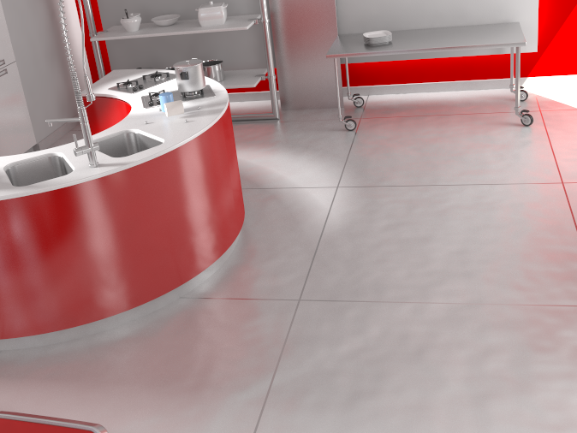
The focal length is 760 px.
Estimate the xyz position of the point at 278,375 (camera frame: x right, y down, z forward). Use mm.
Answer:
(-47, 735, 3549)

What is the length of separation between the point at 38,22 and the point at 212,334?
167 inches

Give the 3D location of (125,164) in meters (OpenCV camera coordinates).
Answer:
(-0.82, -0.26, 3.77)

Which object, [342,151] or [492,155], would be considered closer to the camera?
[492,155]

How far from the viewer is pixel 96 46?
23.0ft

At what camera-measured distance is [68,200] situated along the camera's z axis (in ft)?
12.0

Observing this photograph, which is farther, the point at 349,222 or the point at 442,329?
the point at 349,222

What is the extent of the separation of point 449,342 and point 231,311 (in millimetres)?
1156

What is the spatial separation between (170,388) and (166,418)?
0.21 meters

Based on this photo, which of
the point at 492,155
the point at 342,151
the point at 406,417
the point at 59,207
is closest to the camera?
the point at 406,417

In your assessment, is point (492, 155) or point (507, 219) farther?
point (492, 155)

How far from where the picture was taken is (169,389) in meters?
3.53

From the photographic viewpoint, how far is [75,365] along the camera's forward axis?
3.78 m

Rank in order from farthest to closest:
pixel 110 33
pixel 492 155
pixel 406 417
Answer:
pixel 110 33 > pixel 492 155 > pixel 406 417

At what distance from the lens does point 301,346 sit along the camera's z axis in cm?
373

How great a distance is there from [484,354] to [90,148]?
2.13 metres

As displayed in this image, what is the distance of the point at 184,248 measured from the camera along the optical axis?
4.16 meters

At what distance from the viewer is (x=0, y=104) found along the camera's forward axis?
6271mm

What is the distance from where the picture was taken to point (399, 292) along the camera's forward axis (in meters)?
4.09

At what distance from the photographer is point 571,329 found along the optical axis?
365cm

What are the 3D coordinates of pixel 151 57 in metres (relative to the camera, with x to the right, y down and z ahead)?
(-1.34, -1.55, 7.31)

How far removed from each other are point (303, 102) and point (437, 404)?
170 inches

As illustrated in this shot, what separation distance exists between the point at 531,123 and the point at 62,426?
4938 millimetres
